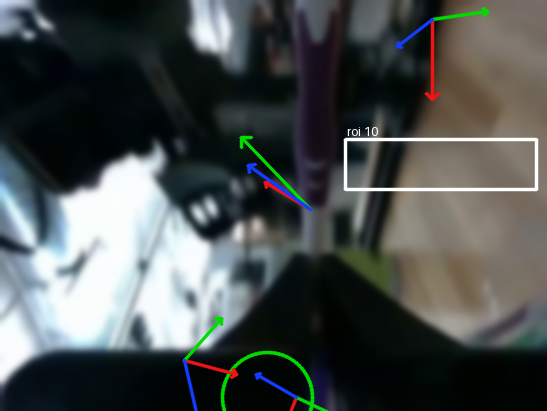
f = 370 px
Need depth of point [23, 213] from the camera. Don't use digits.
two hundred thirty-six centimetres
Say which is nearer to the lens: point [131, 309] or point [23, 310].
point [23, 310]
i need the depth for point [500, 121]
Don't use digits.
thirty-four centimetres
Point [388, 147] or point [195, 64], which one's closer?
point [195, 64]
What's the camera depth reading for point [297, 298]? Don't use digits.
seven centimetres
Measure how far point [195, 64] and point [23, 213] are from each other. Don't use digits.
two hundred sixty-five centimetres
